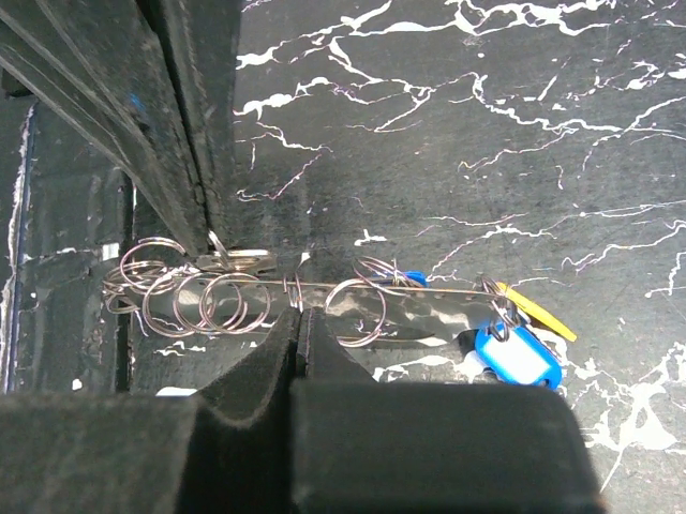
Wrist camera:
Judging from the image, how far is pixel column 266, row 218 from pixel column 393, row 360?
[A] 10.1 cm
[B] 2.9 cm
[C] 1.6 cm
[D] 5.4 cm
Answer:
[A] 10.1 cm
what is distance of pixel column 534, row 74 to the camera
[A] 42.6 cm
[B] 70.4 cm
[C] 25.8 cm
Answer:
[C] 25.8 cm
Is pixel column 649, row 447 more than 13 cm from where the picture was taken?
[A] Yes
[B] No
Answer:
[A] Yes
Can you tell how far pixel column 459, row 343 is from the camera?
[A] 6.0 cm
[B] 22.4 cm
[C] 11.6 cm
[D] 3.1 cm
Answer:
[B] 22.4 cm
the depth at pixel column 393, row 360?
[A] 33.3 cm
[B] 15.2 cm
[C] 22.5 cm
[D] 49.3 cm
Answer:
[C] 22.5 cm
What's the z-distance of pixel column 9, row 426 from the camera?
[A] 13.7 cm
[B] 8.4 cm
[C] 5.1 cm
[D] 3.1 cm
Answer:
[D] 3.1 cm
